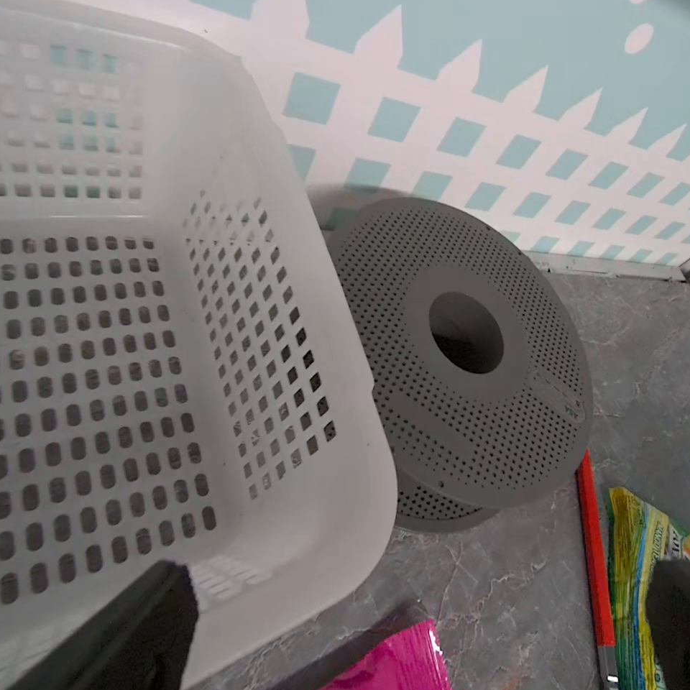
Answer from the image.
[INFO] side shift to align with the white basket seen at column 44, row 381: Left: 184 mm.
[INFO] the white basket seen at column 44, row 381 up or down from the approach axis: Down.
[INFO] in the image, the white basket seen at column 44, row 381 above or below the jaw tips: Above.
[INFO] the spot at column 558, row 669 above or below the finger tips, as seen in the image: Below.
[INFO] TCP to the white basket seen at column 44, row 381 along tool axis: 139 mm.
